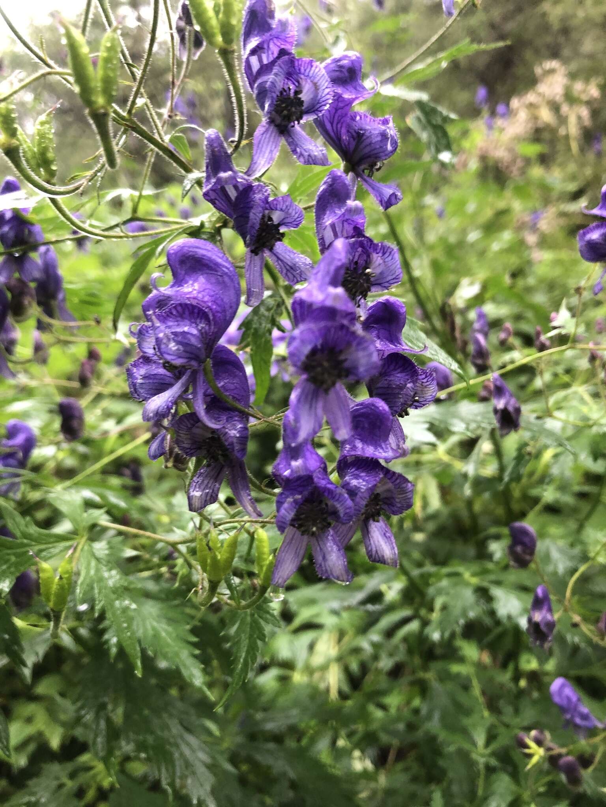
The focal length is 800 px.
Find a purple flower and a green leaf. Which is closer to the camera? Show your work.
Purple flower: pixel (183, 328), depth: about 14.8 cm
Green leaf: pixel (261, 341), depth: about 18.2 cm
Compare the depths: 14.8 < 18.2
Closer to the camera: purple flower
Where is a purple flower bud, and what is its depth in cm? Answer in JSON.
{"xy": [505, 407], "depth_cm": 23.5}
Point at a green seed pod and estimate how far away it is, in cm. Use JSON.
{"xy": [81, 67], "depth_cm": 14.0}
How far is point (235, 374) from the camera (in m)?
0.162
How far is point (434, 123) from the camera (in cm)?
25.7
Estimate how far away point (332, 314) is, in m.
0.135
